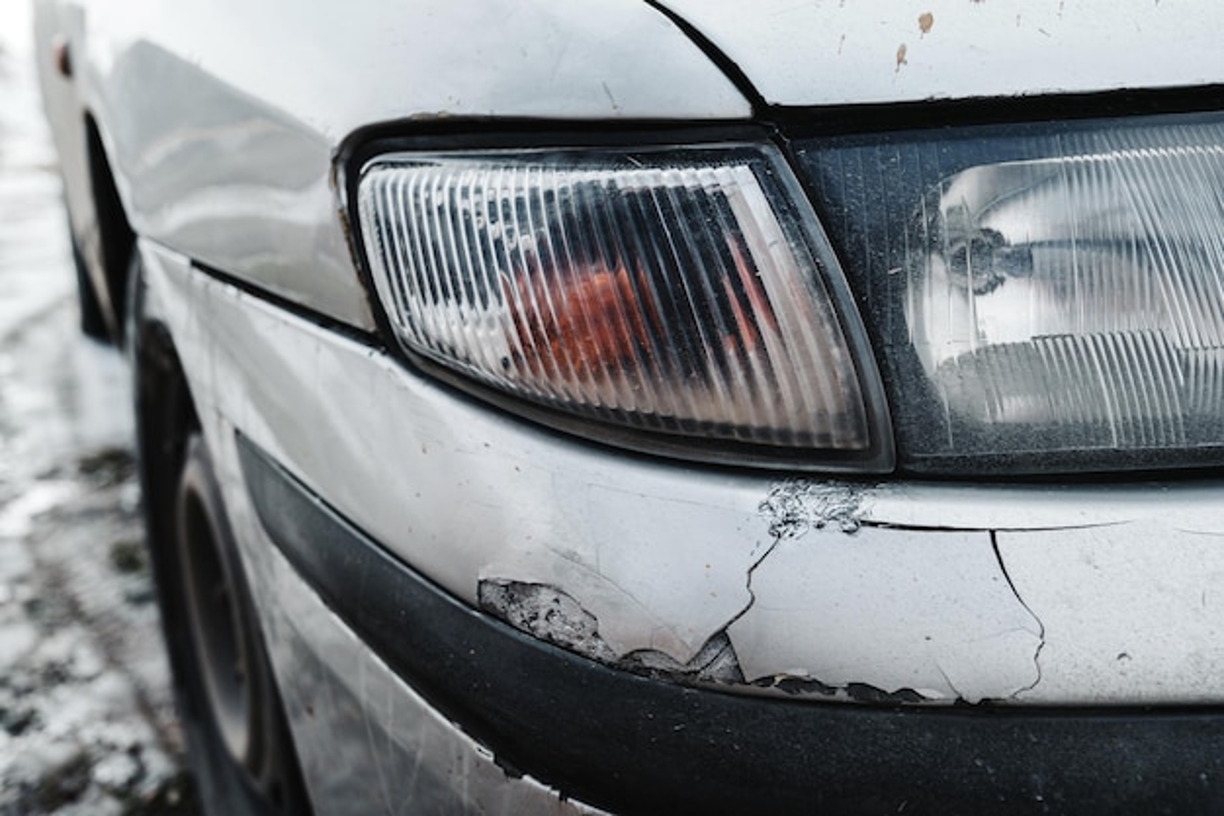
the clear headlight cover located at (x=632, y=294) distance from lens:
30 inches.
